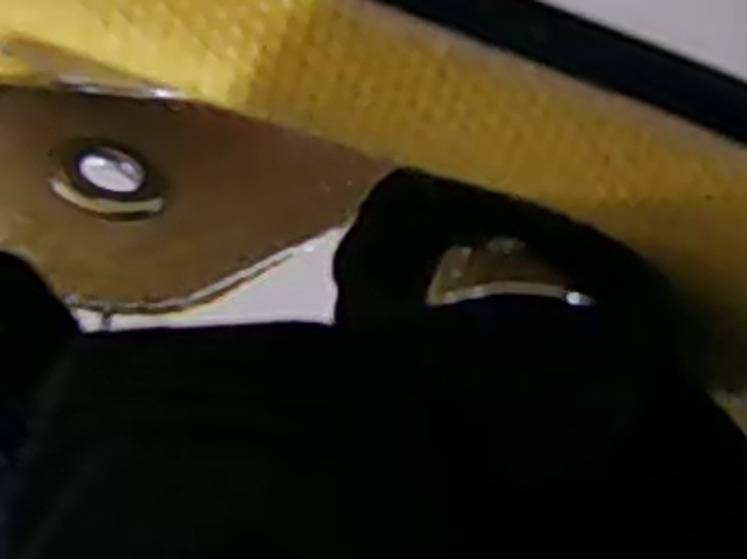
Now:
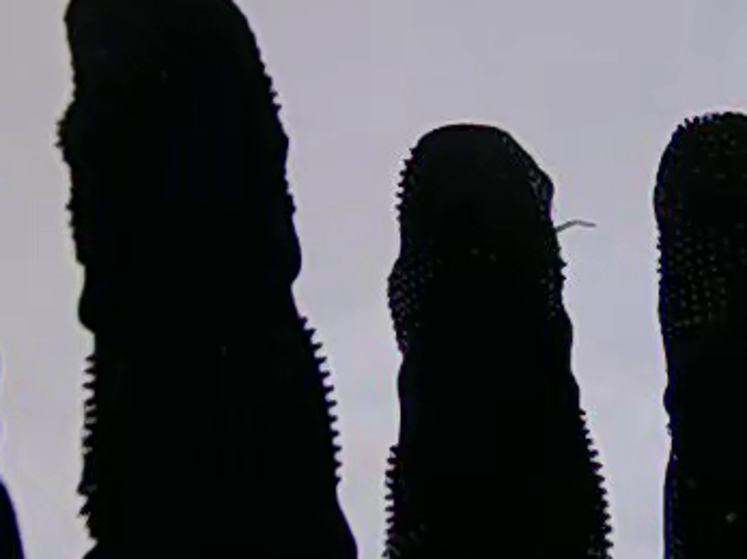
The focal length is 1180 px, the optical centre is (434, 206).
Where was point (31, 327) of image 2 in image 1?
hidden
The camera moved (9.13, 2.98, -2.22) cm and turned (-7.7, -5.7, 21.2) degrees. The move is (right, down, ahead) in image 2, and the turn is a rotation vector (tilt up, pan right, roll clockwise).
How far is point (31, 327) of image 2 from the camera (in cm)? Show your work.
In image 1: hidden, so can't triangulate
Depth by eye ≈ 38.5 cm
